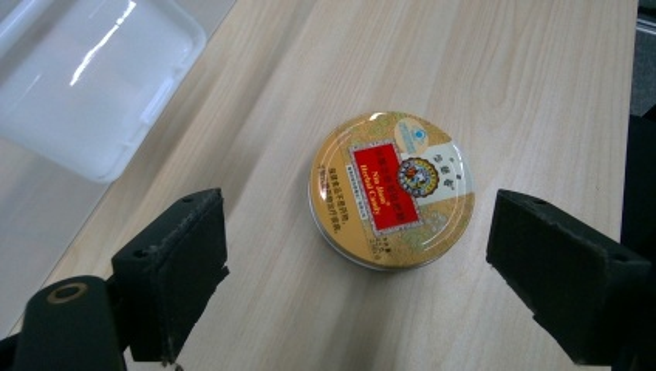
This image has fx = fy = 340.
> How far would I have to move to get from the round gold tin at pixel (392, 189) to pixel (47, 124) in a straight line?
~12.0 cm
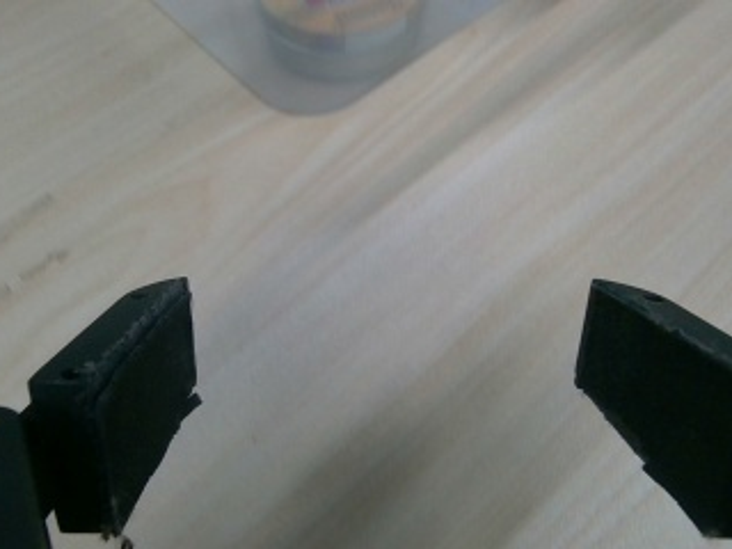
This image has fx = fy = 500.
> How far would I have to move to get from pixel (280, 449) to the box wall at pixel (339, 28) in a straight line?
~18.1 cm
